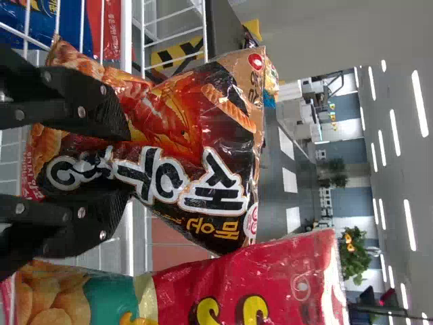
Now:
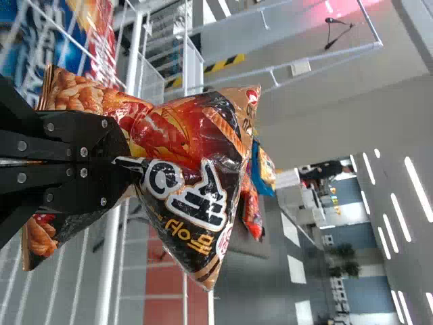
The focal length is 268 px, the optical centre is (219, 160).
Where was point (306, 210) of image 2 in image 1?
[304, 125]
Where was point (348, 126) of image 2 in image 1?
[361, 31]
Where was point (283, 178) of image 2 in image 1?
[284, 91]
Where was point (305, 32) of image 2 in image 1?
out of view
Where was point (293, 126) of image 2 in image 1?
[302, 31]
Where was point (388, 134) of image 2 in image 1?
[404, 41]
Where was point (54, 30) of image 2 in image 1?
out of view
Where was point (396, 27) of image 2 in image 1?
out of view
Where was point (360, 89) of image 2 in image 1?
out of view
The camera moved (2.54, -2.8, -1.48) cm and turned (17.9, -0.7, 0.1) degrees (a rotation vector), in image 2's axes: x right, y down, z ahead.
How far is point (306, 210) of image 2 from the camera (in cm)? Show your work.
Same point in image 1: (304, 125)
Lens distortion: small
With the camera's turn undone = (304, 125) rotated by (-17.9, 0.7, -0.1) degrees = (308, 209)
Shift in x = 308 - 306 = 2 px, too small to triangulate
Depth ≈ 664.5 cm
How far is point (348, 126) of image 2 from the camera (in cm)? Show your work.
Same point in image 1: (361, 31)
Lens distortion: small
With the camera's turn undone = (361, 31) rotated by (-17.9, 0.7, -0.1) degrees = (352, 123)
Shift in x = 352 - 348 = 4 px, too small to triangulate
Depth ≈ 176.6 cm
